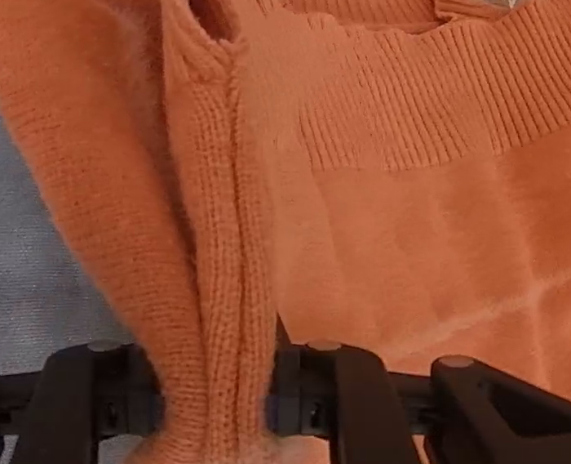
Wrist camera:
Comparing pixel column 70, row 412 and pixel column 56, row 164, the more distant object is pixel column 56, row 164.
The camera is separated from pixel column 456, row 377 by 9.1 cm.
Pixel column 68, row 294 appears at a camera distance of 23.4 cm.
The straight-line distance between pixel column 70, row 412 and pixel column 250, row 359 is 4.2 cm.
